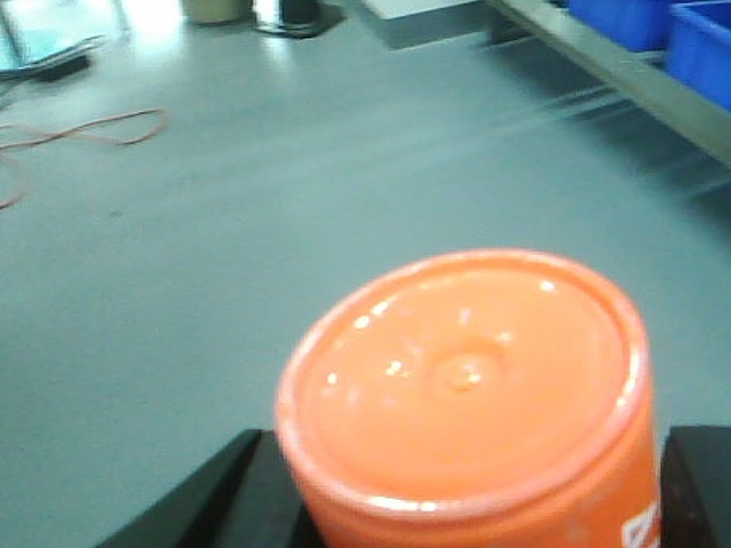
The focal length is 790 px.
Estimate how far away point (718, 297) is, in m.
1.720
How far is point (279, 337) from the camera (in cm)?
161.8
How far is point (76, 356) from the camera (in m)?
1.584
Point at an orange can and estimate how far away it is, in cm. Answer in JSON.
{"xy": [467, 439], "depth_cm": 9.8}
